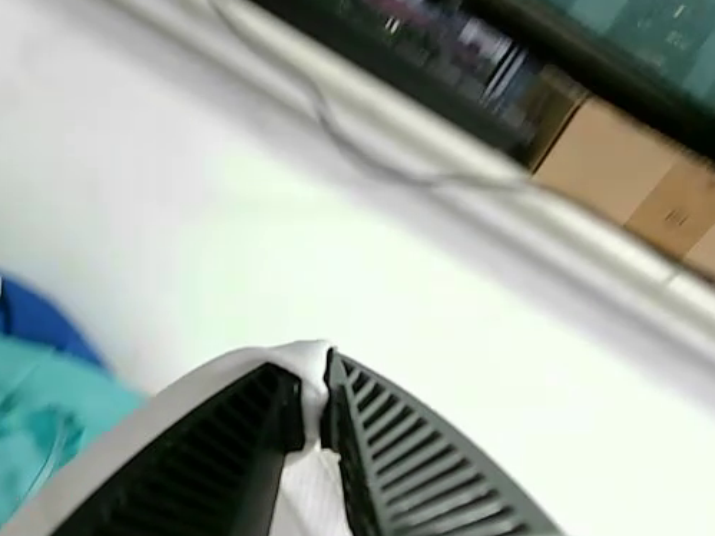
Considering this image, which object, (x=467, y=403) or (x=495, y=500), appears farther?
(x=467, y=403)

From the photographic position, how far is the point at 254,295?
38.2 cm

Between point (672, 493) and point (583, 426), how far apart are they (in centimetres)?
7.9

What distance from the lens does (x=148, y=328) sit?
0.398 m

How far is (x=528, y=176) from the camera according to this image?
32.2 cm

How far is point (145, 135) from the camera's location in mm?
351

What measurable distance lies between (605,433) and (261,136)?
26.5 cm

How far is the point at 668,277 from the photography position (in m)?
0.330

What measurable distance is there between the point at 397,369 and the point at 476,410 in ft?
0.181

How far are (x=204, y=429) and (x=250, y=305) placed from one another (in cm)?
28.6

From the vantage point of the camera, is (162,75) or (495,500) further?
(162,75)

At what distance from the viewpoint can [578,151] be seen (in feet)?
1.004

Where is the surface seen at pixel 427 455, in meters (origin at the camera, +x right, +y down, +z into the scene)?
(0.010, 0.028, 0.098)

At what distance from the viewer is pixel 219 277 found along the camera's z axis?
37.9 cm

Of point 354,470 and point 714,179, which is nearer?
point 354,470

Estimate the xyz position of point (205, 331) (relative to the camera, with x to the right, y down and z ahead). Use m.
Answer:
(-0.093, 0.039, 0.397)

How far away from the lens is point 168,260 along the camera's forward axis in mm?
378
